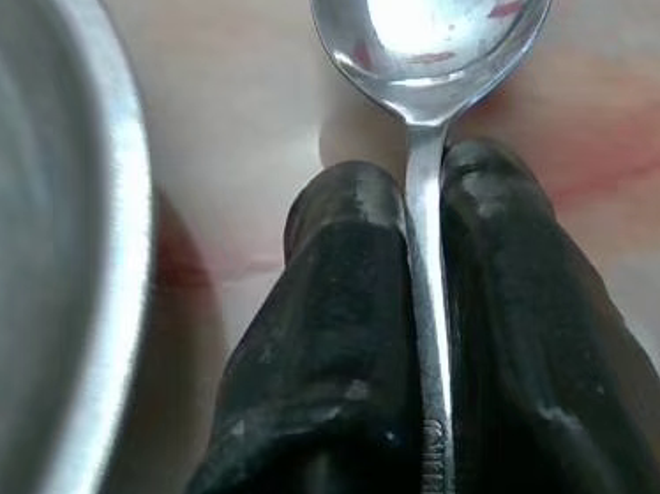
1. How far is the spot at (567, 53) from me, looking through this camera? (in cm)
12.6 centimeters.
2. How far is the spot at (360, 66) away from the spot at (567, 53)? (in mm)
39 millimeters.
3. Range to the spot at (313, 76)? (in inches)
4.9 inches.
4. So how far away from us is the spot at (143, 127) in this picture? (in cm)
9.6 centimeters.
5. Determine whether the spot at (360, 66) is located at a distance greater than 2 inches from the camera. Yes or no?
Yes.
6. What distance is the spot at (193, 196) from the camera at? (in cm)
11.2 centimeters.
